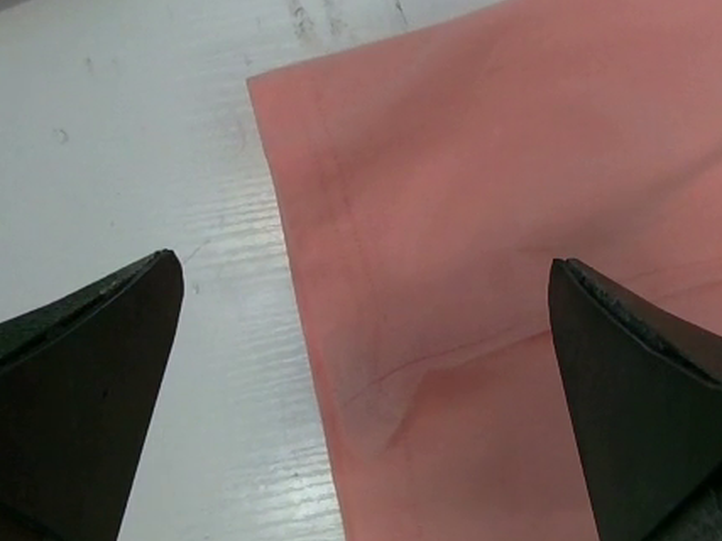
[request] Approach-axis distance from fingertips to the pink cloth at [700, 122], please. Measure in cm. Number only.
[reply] 9.2
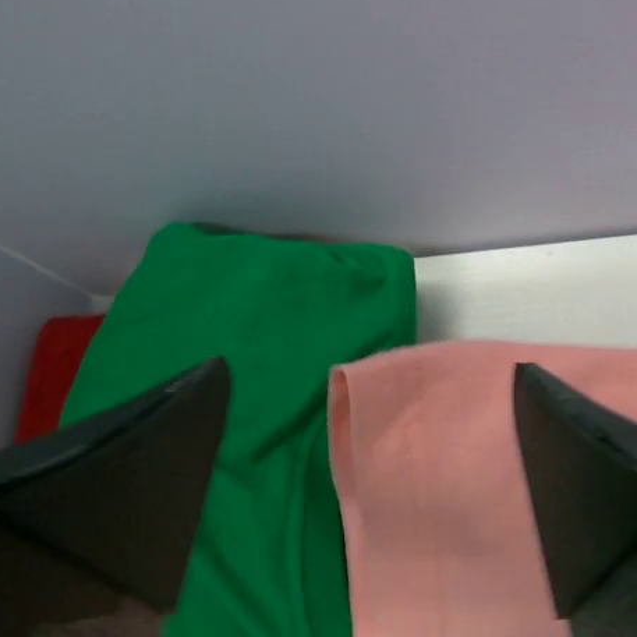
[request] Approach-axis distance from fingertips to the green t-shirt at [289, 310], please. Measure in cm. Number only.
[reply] 7.3
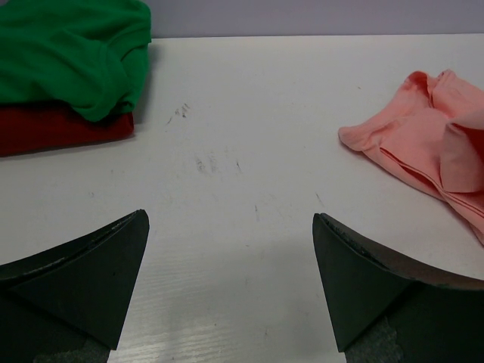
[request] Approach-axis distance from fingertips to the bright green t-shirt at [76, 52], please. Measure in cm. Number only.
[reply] 20.1
